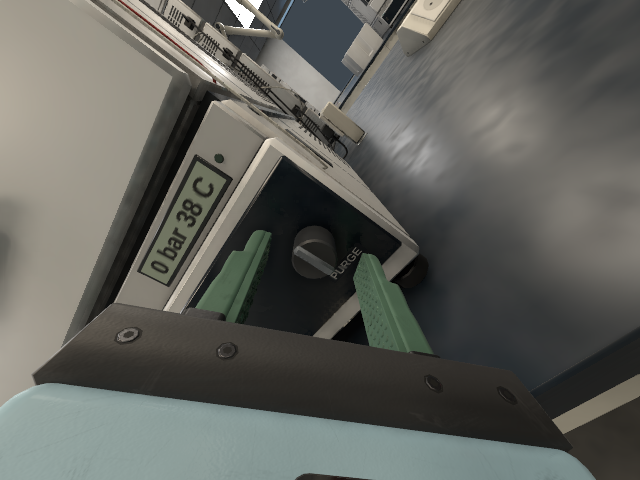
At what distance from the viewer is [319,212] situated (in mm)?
159

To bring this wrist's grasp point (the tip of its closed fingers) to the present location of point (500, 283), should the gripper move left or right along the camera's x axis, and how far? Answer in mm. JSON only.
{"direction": "right", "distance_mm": 109}

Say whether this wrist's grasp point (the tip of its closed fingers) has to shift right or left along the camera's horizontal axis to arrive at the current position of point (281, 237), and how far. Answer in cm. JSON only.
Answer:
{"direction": "left", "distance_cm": 2.3}

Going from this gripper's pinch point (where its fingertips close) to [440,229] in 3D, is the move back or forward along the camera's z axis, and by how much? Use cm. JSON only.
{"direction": "forward", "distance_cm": 5.9}

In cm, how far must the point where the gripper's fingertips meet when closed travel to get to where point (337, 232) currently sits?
2.5

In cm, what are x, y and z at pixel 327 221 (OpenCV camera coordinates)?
(0.5, -1.2, 16.2)

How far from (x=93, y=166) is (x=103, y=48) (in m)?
0.063

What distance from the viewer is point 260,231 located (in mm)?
140

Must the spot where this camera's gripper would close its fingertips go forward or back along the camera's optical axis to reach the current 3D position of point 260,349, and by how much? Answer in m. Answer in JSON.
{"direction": "back", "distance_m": 0.095}

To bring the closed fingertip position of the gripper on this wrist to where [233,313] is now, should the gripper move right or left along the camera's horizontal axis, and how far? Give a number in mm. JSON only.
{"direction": "left", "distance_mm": 26}

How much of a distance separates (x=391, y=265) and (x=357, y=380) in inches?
5.22

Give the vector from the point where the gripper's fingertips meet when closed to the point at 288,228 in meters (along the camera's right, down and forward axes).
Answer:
(-0.018, -0.018, 0.011)

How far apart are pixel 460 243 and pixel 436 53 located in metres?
0.565

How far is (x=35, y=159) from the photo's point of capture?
0.466 feet

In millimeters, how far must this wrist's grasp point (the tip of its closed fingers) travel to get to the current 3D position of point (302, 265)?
10

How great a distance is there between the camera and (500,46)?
30.5cm

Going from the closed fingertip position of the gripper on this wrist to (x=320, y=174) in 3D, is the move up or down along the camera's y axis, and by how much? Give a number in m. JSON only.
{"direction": "up", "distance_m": 0.052}

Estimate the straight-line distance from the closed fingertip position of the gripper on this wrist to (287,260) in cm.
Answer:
2.9

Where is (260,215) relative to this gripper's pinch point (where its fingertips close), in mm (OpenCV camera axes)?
(-35, -26, 6)

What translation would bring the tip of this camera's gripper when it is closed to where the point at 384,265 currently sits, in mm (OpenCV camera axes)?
(51, 9, 28)
